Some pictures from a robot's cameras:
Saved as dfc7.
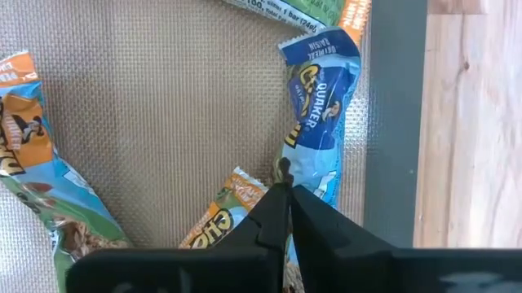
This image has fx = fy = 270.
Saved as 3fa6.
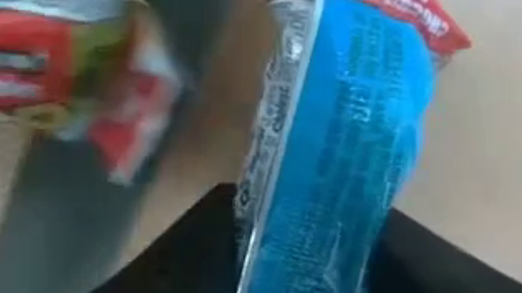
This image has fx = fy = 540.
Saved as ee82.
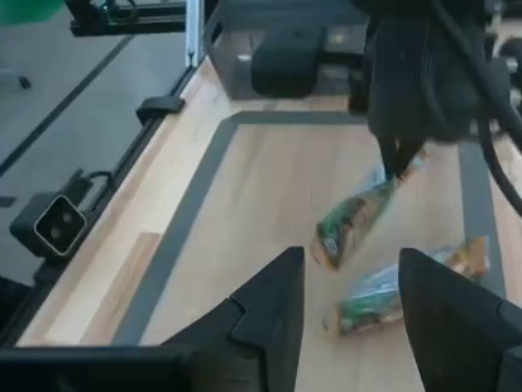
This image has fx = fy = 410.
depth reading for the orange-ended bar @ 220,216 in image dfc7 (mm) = 123
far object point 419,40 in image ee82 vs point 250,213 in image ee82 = point 250,213 in image ee82
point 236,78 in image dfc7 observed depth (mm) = 126
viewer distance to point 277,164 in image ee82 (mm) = 440
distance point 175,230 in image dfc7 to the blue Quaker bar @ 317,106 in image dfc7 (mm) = 92
